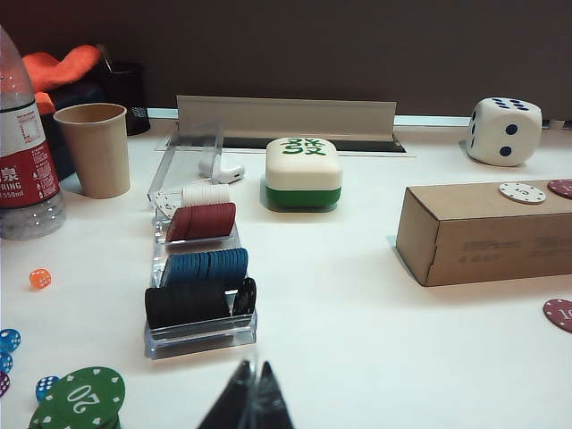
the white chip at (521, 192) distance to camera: 14in
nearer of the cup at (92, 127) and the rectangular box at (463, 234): the rectangular box
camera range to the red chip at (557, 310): 13in
